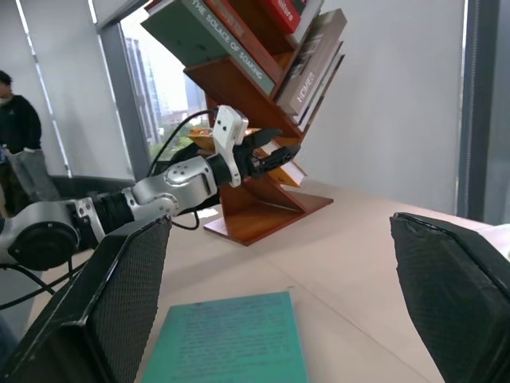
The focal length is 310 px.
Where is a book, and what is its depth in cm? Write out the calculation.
Pixel: (241, 339)
Edge pixels: (159, 337), (299, 337)
Span in pixels = 299 - 159 = 140 px
Physical span ~ 15.8 cm
Distance = focal length * physical span / span in pixels = 310 * 15.8 / 140 = 35.0 cm
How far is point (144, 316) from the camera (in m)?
0.077
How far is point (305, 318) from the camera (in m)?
0.389
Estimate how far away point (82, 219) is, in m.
0.366
